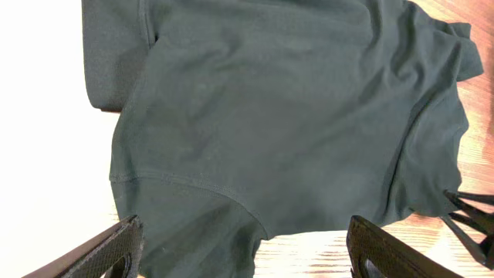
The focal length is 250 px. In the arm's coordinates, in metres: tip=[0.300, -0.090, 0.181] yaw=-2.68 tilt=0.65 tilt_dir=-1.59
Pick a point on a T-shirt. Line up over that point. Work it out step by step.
T-shirt: pixel (292, 126)
Where the gripper would land: (189, 188)
Offset right in the picture ≈ 0.129 m
Offset up in the picture ≈ 0.077 m
Picture right, in the arm's axes = (cos(yaw), sin(yaw)) = (cos(-2.68), sin(-2.68)) = (-0.895, -0.445)
Picture up, in the arm's axes = (-sin(yaw), cos(yaw)) = (0.445, -0.895)
Move = offset right × picture right + offset up × picture up = 0.129 × (-0.895, -0.445) + 0.077 × (0.445, -0.895) = (-0.081, -0.126) m
New position = tip + move = (0.300, -0.090) + (-0.081, -0.126) = (0.219, -0.216) m
Length of the move = √((-0.081)² + (-0.126)²) = 0.150 m
Lined up already (within 0.02 m)? 0.150 ≥ 0.02, so no
